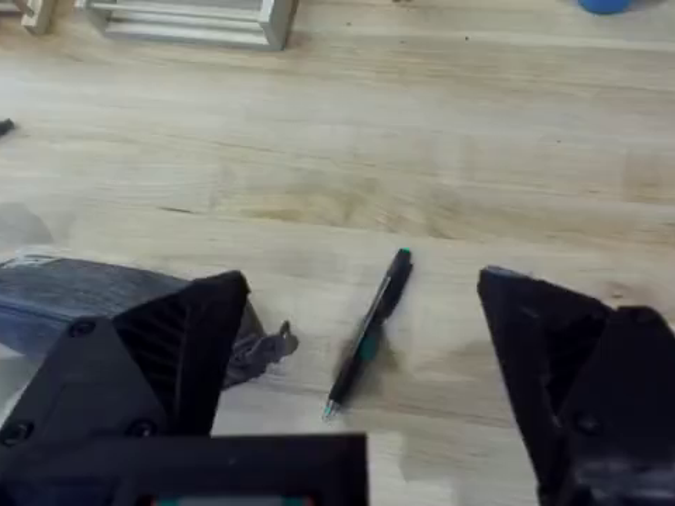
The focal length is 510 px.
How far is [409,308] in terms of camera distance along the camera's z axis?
399mm

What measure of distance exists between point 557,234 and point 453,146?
109 mm

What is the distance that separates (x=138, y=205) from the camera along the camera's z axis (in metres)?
0.457

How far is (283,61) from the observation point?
0.469 m

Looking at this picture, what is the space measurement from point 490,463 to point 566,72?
320 mm

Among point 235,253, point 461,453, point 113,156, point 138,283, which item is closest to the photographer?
point 461,453

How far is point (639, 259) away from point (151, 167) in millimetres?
410

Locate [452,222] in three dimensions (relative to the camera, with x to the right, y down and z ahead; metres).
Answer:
(0.092, -0.024, 0.410)

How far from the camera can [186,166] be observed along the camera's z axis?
0.459 metres

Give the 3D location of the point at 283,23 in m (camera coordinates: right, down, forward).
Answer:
(-0.048, -0.207, 0.462)

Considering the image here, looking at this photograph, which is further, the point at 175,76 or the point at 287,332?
the point at 175,76

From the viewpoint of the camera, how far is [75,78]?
50.0 centimetres

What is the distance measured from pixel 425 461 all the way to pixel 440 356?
0.250 ft

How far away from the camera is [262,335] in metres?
0.399

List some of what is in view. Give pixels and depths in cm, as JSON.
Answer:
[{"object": "bag", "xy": [58, 294], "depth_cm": 36.2}, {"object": "dark pen", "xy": [370, 331], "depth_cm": 39.4}]

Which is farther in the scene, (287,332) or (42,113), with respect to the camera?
(42,113)

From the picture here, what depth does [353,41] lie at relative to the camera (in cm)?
46.2

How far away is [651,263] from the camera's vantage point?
14.88 inches
